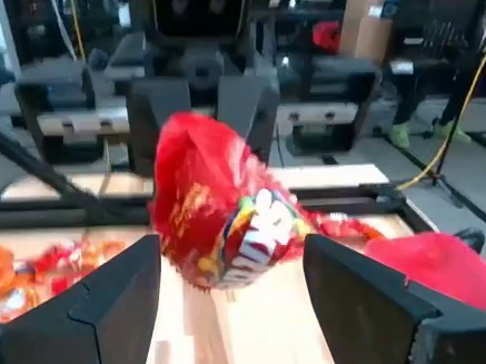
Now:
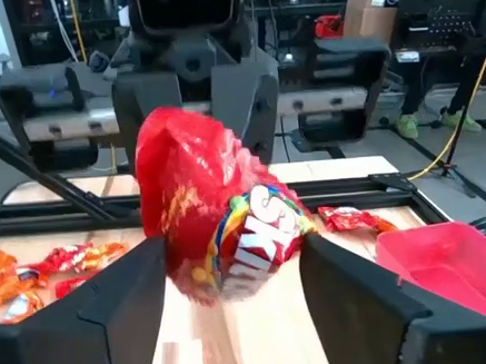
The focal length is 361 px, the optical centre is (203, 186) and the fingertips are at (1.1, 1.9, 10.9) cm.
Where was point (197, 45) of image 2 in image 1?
[207, 55]
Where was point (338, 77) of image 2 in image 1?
[332, 93]
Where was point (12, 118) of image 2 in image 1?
[28, 114]
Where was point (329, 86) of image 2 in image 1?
[324, 99]
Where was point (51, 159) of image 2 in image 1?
[59, 154]
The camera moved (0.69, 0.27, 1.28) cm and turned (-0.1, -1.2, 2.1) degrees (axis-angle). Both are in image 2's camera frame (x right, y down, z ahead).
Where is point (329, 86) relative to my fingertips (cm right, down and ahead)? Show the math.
Match in image 1: (324, 99)
Lens distortion: small
Corrected for the turn = (324, 99) rotated by (0.1, 1.2, -2.1) degrees = (329, 93)
Parallax in y = 93 - 86 = 7 px, too small to triangulate
Depth by eye: about 18.5 cm
Right of the camera = (x - centre x) * depth / focal length = (329 - 203) * 18.5 / 361 = 6.5 cm
Down from the camera = (y - centre y) * depth / focal length = (86 - 186) * 18.5 / 361 = -5.1 cm
Offset = (right, down, depth) - fingertips = (6.5, -5.1, 18.5) - (1.1, 1.9, 10.9) = (5.4, -7.0, 7.6) cm
If I closed now, would that point be between the fingertips? no
